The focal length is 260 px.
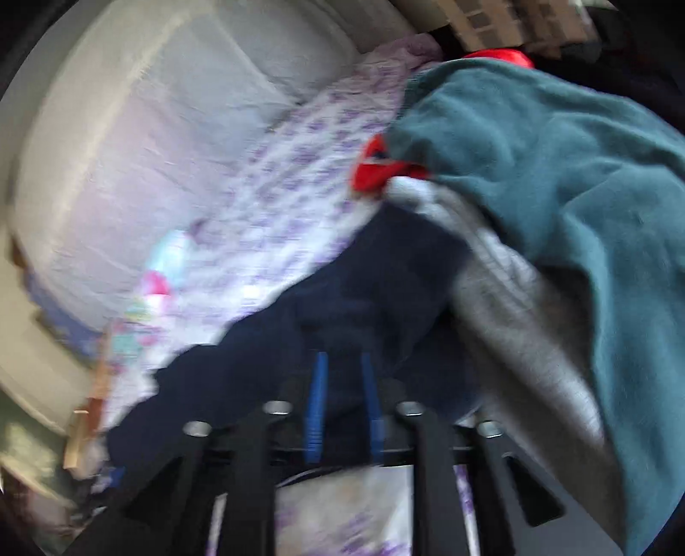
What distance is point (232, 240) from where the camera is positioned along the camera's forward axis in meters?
0.605

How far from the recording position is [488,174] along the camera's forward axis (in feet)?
0.411

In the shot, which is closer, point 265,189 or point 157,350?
point 157,350

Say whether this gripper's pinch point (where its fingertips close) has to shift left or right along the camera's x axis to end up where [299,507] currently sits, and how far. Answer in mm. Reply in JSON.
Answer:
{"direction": "left", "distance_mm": 29}

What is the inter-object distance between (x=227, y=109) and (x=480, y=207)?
768mm

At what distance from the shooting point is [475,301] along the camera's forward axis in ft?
0.355

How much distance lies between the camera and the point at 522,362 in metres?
0.082

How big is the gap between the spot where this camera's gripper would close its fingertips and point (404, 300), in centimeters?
4.8

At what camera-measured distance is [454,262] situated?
0.123 metres

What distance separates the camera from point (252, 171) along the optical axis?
64.7cm

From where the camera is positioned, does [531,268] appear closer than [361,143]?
Yes

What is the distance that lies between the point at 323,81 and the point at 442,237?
2.316ft

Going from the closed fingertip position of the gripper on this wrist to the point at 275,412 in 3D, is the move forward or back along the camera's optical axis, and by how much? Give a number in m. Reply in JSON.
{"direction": "back", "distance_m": 0.055}

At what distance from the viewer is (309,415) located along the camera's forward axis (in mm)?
76

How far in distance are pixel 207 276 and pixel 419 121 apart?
54.8cm

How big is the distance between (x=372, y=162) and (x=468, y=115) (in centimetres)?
17.5

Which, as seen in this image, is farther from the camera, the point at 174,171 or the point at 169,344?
the point at 174,171

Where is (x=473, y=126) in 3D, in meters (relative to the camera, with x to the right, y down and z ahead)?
(0.090, -0.115, 0.141)

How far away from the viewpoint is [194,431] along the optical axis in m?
0.061

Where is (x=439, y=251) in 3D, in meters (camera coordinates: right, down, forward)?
(0.051, -0.021, 0.133)

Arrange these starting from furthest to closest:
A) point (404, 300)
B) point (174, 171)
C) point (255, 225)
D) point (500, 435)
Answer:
1. point (174, 171)
2. point (255, 225)
3. point (404, 300)
4. point (500, 435)

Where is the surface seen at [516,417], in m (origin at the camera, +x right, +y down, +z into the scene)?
(0.079, 0.058, 0.092)

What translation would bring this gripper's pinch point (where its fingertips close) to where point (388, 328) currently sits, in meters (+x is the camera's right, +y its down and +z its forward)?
(0.024, -0.015, 0.021)

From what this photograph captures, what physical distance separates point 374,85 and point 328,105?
13.4cm

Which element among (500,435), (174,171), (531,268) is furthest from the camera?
(174,171)

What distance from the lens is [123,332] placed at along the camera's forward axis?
0.579 m

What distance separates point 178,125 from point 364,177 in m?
0.713
